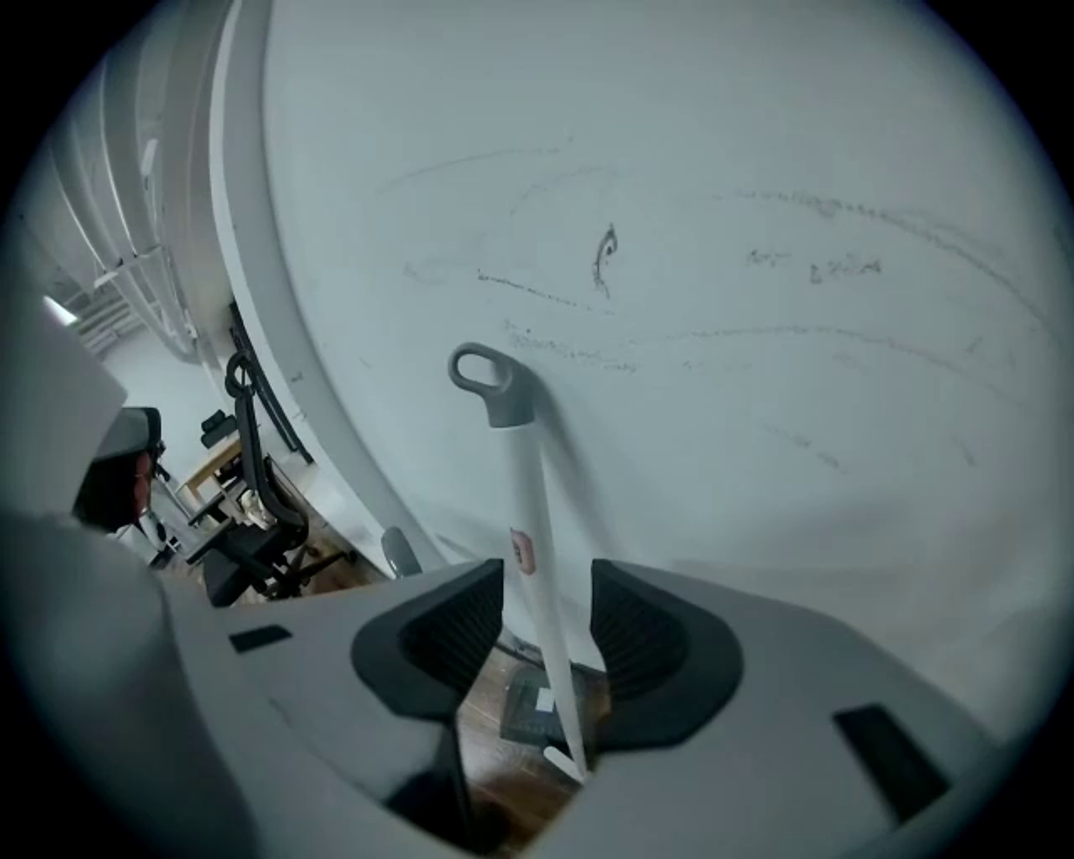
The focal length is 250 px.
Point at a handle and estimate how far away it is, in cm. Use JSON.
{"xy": [509, 401], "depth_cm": 11.6}
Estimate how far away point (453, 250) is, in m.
0.094
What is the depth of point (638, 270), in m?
0.071
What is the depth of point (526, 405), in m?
0.114
